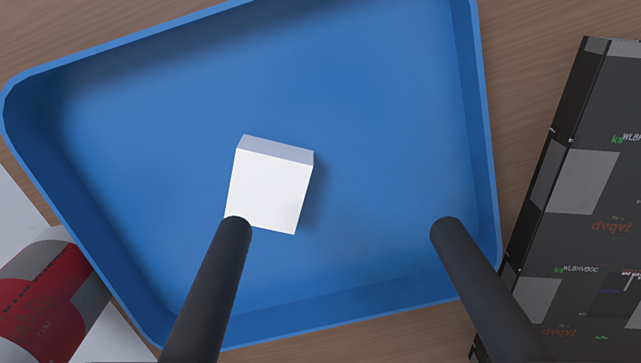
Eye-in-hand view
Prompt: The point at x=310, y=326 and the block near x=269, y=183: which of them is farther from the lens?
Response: That's the point at x=310, y=326.

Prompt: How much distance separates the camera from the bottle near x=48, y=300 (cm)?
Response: About 17.9 cm from the camera.

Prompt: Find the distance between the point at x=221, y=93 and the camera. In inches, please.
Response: I'd estimate 7.3 in.

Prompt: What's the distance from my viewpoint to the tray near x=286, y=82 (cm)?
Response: Around 18.3 cm.

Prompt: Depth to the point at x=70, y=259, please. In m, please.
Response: Maybe 0.201 m.

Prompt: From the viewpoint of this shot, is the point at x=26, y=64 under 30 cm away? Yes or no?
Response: Yes.

